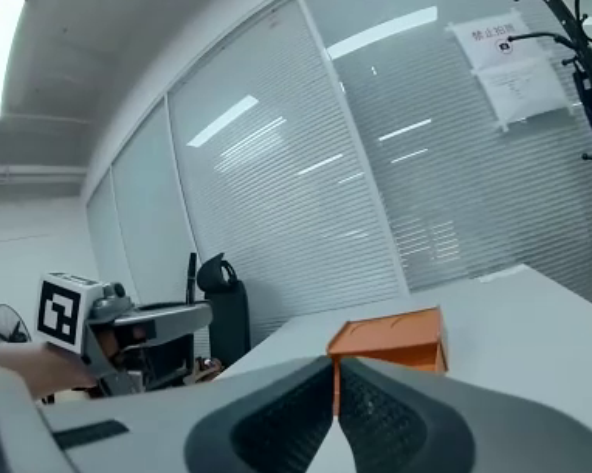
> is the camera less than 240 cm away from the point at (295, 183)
Yes
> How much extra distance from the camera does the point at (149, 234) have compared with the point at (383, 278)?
79.6 cm
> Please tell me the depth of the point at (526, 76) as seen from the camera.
50.4 cm
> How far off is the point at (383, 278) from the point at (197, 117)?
137.9 cm
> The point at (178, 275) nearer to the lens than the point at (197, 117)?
No
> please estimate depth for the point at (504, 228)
63.7 cm
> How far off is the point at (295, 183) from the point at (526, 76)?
103.3 cm
